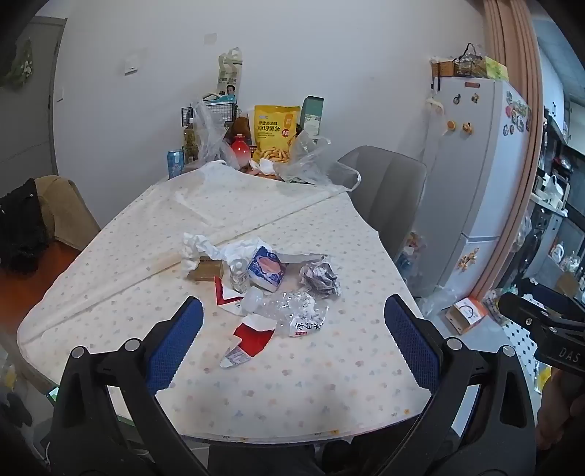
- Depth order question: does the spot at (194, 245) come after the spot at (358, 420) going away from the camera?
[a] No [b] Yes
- [b] Yes
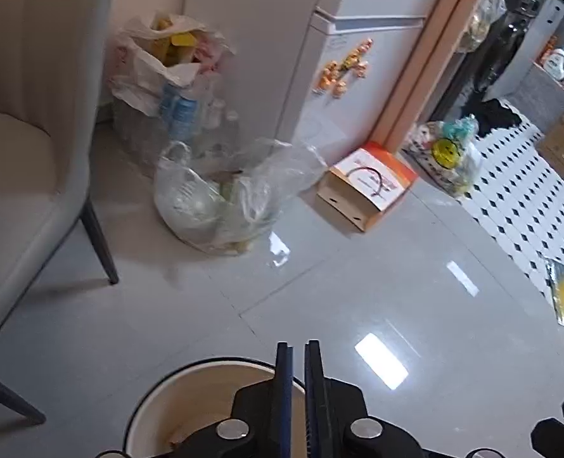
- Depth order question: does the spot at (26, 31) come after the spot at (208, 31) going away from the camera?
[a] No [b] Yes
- [a] No
